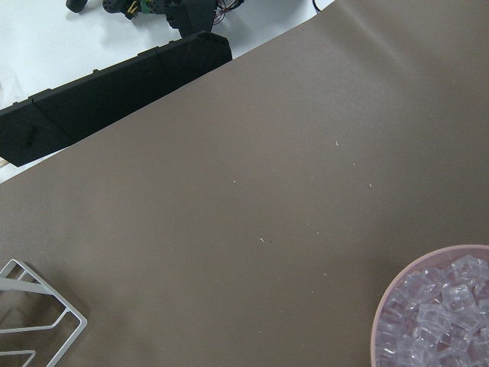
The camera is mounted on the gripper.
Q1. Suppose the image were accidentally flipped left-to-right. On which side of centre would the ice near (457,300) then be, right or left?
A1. Left.

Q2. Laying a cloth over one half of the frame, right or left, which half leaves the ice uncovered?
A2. Left.

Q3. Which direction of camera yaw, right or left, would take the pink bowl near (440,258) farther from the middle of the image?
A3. Left.

